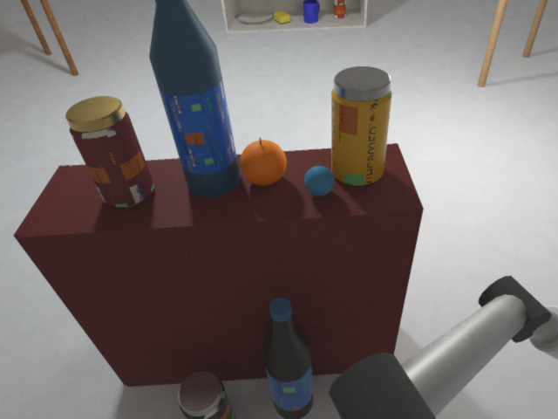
Which is closer: the jar located at (111, 150), the bottle located at (288, 363)? The jar.
Which is closer: the ball located at (319, 181), the spot at (319, 133)? The ball located at (319, 181).
Which is closer: the spot at (188, 400), the spot at (16, 202)? The spot at (188, 400).
Which is closer: the spot at (96, 367), the spot at (239, 144)? The spot at (96, 367).
Which is closer: the spot at (446, 127), the spot at (464, 219)? The spot at (464, 219).
Q: distance between the spot at (464, 219) and the jar located at (111, 150)? Measure in centimetres. About 91.0 centimetres.
Kindly provide the distance between the bottle located at (288, 363) and the ball located at (319, 181). Measure in centimetres. About 28.6 centimetres.
